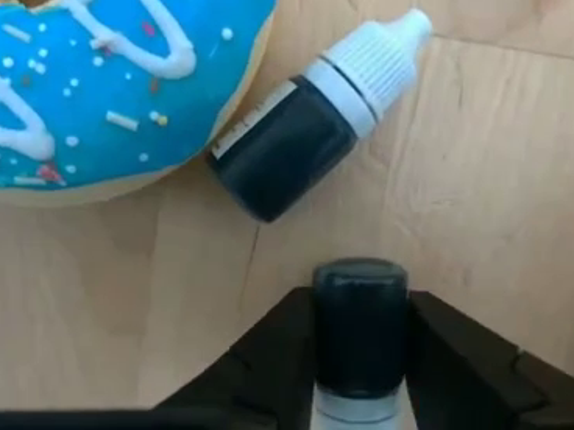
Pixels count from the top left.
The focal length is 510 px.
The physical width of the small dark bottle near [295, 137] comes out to 15 mm.
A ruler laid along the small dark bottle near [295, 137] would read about 50 mm.
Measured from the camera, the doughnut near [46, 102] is 72 mm away.
